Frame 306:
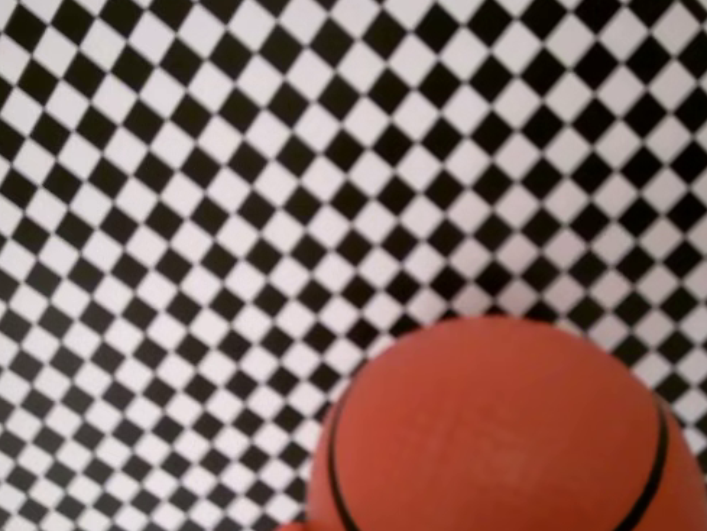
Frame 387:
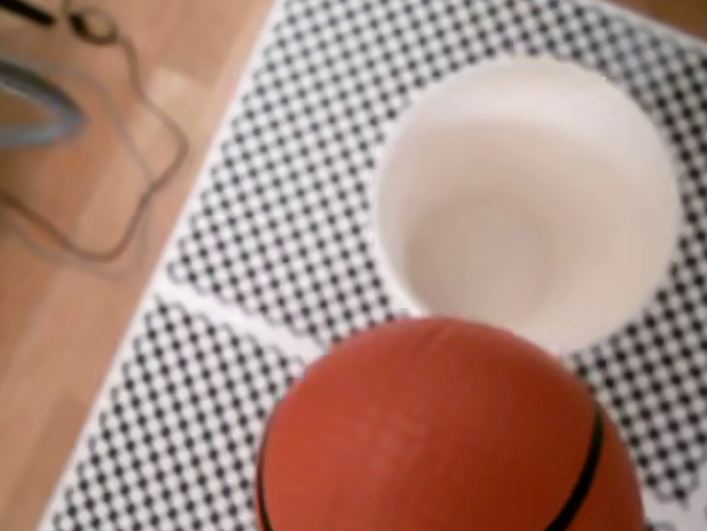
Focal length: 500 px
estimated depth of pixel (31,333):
866mm.
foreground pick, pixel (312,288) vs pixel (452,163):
Pixel (452,163).
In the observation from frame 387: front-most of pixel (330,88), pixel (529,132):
Pixel (529,132).
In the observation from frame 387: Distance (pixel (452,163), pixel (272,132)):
109mm.
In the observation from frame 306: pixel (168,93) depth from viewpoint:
101mm.
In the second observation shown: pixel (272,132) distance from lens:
267mm.
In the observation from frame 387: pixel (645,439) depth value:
233mm.
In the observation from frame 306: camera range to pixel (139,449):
119mm.
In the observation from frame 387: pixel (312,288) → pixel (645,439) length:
177mm.
